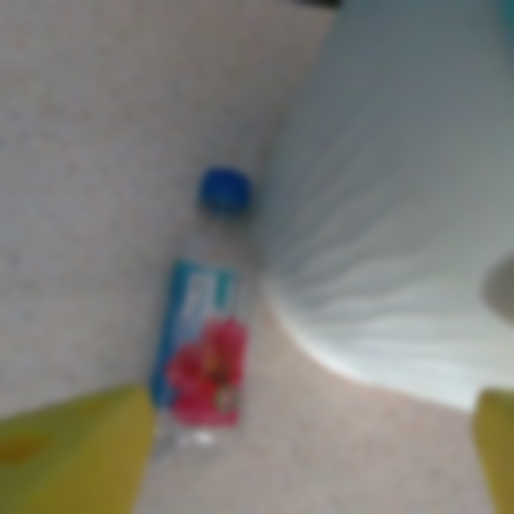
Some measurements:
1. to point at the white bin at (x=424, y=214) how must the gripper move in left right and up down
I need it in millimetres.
27 millimeters to the right; 36 millimeters up
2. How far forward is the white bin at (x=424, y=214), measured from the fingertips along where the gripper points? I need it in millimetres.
28 millimeters
